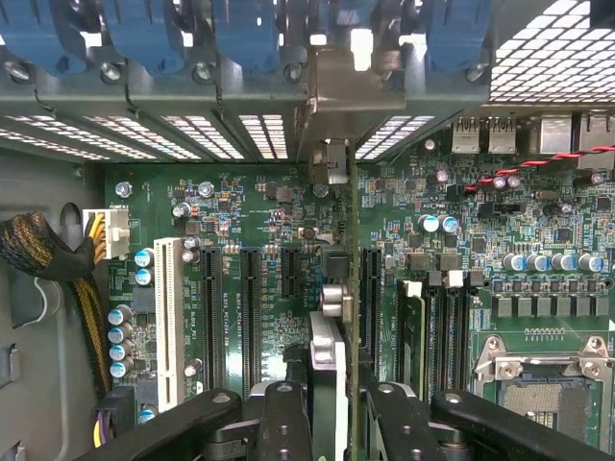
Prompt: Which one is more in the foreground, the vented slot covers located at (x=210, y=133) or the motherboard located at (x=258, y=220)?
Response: the vented slot covers

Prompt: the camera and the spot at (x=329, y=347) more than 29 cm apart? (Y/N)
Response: N

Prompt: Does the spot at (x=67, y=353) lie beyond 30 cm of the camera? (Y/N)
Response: N

